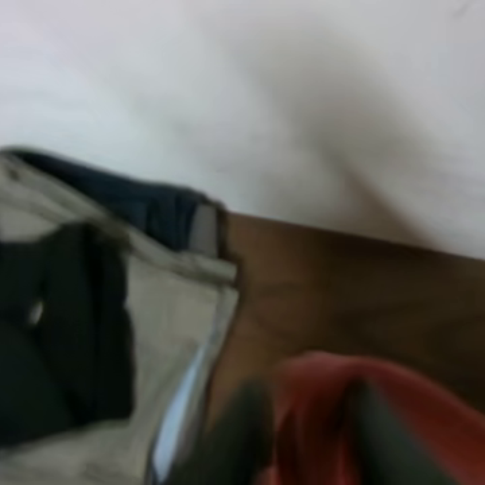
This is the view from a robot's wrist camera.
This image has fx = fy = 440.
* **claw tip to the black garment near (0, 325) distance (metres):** 0.30
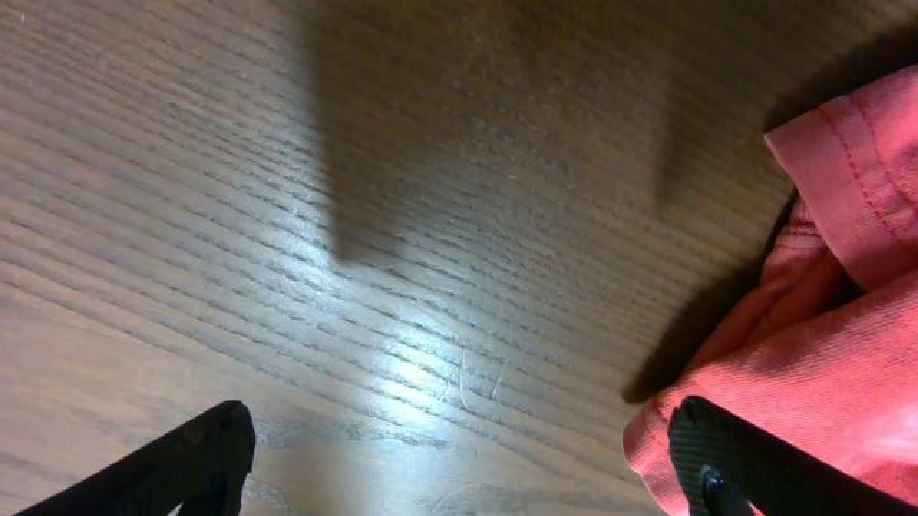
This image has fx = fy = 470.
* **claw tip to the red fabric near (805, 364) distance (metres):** 0.09
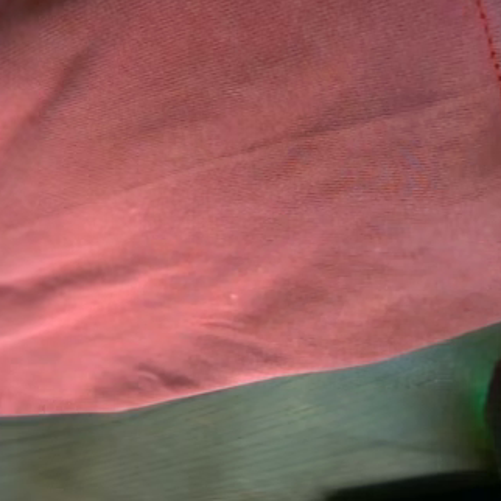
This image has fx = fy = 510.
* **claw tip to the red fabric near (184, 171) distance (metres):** 0.07
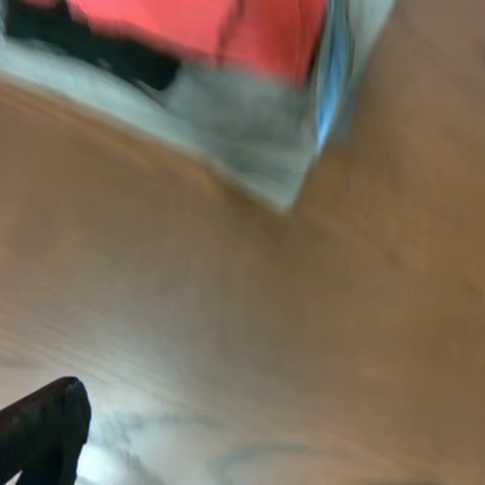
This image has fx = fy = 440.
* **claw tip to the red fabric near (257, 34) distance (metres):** 0.28
